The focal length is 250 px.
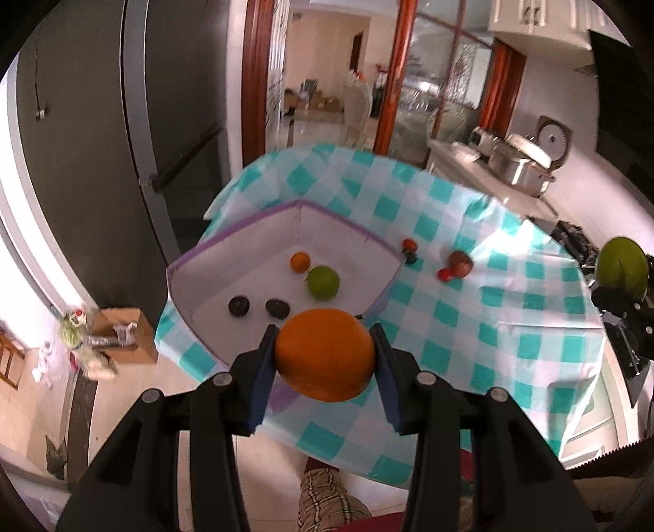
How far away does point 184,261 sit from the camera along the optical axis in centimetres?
34.9

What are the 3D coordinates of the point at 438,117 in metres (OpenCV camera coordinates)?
(0.691, -0.937, 1.234)

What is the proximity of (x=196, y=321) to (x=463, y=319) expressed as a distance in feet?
1.73

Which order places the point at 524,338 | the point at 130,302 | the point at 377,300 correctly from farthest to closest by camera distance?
1. the point at 130,302
2. the point at 524,338
3. the point at 377,300

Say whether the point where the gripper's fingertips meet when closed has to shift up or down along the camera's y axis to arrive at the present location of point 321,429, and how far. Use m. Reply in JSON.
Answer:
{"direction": "down", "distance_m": 0.190}

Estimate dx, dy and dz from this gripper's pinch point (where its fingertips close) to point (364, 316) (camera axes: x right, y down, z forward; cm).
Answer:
(4.9, 2.4, 18.5)

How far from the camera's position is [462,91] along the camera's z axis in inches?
43.78

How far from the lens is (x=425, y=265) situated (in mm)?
579

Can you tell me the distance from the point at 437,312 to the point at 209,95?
1107mm

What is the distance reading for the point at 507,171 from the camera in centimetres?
84.8

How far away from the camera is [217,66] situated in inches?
29.93

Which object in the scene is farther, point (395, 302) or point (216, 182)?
point (216, 182)

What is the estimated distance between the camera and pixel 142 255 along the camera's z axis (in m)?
0.68

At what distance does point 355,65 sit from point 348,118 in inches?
129.82

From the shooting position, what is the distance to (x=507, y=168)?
0.84m

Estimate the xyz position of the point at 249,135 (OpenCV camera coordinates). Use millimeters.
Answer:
(-401, -708, 1158)

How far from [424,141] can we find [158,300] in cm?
170.5

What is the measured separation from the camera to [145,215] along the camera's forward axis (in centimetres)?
58.2

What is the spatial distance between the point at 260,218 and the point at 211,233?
0.10 meters

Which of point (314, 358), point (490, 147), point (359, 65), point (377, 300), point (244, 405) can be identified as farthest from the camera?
point (359, 65)

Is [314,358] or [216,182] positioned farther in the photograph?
[216,182]

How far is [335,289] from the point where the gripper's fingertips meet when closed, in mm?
314

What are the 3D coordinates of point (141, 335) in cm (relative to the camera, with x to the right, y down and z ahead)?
(-81.2, 28.8, 86.6)

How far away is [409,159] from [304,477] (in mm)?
1764

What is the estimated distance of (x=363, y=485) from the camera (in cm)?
64.0

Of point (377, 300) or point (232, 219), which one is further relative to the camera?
point (232, 219)

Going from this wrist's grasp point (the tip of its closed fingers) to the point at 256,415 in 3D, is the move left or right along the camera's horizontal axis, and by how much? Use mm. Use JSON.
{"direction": "left", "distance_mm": 22}
